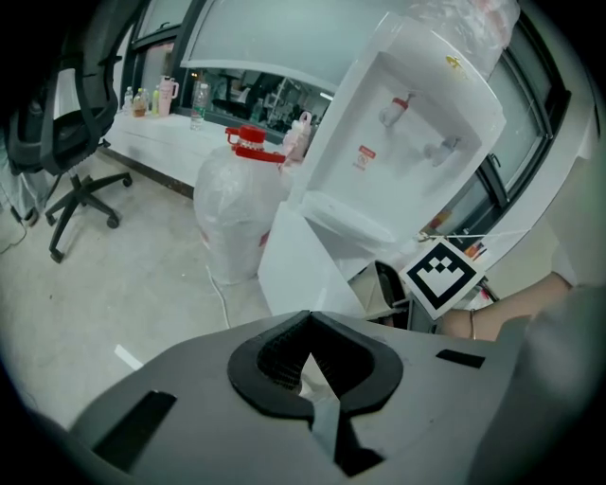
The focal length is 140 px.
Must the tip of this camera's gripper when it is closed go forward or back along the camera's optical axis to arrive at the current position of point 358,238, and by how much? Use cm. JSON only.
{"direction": "forward", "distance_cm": 20.2}

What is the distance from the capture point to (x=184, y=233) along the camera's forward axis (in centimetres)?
55.4

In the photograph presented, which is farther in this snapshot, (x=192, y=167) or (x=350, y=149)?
(x=192, y=167)

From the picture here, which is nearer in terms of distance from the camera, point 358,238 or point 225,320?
point 358,238

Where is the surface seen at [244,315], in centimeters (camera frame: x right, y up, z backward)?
(-23.2, -27.4, -46.5)

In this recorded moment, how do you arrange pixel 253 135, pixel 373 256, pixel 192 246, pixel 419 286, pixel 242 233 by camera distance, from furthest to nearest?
pixel 192 246
pixel 373 256
pixel 242 233
pixel 253 135
pixel 419 286

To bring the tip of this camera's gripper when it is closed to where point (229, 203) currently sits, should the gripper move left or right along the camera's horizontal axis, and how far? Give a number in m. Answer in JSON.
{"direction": "left", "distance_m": 0.173}

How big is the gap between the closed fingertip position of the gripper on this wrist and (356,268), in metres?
0.388

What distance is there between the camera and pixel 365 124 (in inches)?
8.07

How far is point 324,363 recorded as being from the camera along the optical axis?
0.261 ft

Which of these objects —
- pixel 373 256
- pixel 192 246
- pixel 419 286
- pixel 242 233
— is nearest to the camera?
pixel 419 286

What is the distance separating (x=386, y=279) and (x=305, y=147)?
763 millimetres

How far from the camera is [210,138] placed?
1.572 feet

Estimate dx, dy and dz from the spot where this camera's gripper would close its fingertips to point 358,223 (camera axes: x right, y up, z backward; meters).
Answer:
(0.098, 0.092, -0.182)

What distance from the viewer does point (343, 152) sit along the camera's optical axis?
0.246m

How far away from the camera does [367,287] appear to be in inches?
23.64

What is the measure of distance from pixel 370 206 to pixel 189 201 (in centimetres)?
92.9

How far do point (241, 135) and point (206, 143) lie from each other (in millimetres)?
427

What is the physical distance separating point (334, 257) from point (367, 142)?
1.225 ft

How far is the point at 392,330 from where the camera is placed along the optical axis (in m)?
0.068

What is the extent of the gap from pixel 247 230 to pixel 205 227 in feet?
0.357

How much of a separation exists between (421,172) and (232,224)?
0.421 meters

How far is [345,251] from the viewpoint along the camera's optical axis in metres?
0.469

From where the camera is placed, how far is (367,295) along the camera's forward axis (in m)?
0.580

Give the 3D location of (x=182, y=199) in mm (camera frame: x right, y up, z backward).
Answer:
(-741, 246, -665)

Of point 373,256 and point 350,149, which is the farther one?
point 373,256

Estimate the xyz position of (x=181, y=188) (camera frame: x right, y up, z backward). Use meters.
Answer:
(-0.753, 0.310, -0.658)
